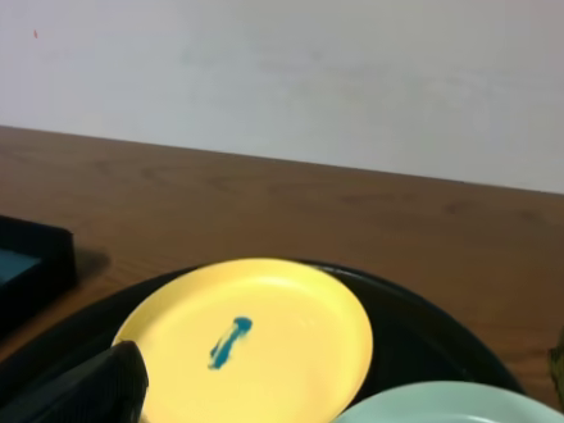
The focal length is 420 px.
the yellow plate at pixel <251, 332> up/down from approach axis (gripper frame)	down 0.15m
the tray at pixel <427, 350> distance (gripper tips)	0.25m
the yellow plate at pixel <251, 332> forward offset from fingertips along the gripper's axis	0.19m
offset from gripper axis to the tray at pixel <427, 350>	right 0.07m and down 0.16m
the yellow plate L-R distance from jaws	left 0.07m
